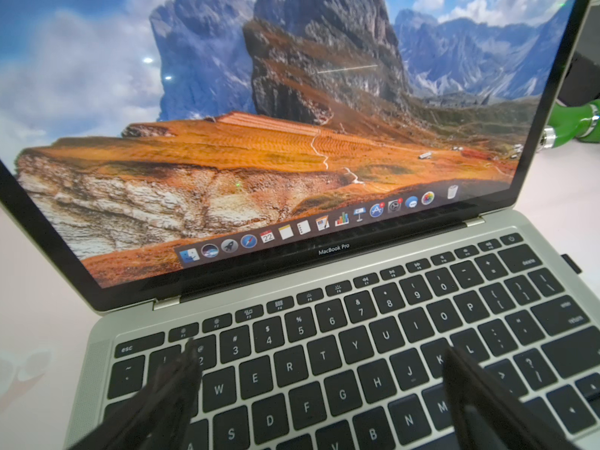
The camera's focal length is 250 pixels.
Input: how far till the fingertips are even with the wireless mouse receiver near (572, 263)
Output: 0.081m
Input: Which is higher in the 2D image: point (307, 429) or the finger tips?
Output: the finger tips
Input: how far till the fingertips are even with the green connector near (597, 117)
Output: 0.195m
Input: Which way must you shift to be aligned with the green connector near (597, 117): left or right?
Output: right
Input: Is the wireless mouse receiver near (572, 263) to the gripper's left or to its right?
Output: right
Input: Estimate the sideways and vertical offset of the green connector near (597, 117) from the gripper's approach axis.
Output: right by 0.266m and up by 0.061m
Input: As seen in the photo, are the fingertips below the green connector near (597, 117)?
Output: yes
